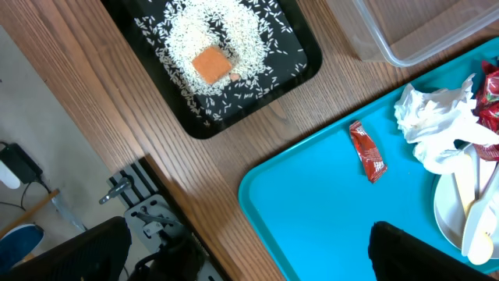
Relative to the red candy wrapper seen at column 375, row 167, is steering to the right a move away from or toward it?
A. toward
B. away from
A
When the red candy wrapper seen at column 375, row 167 is pulled away from the orange cube seen at column 212, row 65, which side of the red candy wrapper seen at column 375, row 167 goes last, right or left?
A. right
B. left
B
